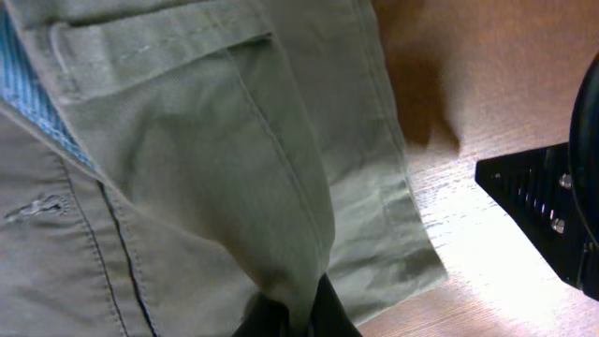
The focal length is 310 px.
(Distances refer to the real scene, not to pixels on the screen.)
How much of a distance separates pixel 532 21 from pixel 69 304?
36.8 cm

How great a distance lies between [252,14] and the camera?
0.167 meters

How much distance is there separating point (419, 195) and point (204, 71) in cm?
16.8

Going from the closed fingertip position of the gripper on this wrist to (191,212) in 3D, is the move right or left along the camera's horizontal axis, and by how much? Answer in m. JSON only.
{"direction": "left", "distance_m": 0.067}

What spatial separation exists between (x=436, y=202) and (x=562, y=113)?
11.3 centimetres

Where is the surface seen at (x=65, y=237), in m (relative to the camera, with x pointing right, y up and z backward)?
(-0.151, -0.043, -0.192)

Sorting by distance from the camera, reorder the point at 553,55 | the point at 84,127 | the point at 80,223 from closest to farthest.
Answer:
1. the point at 84,127
2. the point at 80,223
3. the point at 553,55

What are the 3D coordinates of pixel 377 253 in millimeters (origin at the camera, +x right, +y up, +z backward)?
(53, -59, -212)

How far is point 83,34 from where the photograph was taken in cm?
16.0

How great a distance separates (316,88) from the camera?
0.183 meters

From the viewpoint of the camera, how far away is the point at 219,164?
182 millimetres

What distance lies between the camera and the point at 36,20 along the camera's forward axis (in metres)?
0.157

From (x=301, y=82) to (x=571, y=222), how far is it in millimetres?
150

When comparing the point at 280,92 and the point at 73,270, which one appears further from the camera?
the point at 73,270

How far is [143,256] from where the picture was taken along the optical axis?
0.198m

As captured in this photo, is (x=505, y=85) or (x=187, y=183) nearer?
(x=187, y=183)

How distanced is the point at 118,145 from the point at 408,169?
18.6cm

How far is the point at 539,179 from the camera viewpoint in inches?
5.96

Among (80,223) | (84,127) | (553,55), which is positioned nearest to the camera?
(84,127)

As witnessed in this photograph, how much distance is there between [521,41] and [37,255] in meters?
0.350

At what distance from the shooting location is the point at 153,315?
210 millimetres

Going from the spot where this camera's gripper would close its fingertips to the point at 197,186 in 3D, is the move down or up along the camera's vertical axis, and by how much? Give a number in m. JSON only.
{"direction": "up", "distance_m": 0.023}

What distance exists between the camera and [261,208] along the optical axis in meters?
0.186

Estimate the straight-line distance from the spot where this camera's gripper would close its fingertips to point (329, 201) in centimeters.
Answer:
10.3

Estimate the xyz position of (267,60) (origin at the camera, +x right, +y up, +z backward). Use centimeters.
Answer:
(-1.9, 6.2, -17.2)

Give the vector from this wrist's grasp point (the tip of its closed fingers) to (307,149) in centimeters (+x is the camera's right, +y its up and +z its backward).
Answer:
(0.5, 4.6, -8.9)

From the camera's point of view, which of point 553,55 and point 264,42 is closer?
point 264,42
